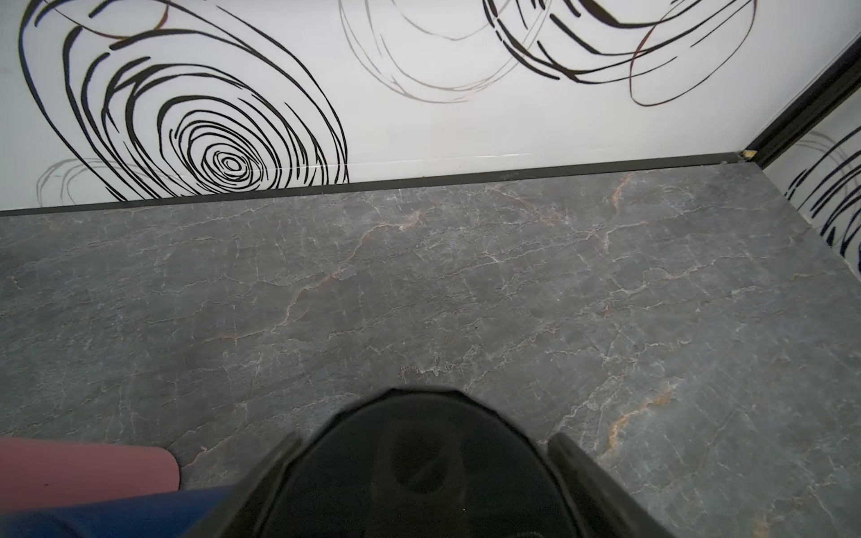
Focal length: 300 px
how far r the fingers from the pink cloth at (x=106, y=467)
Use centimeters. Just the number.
23.1

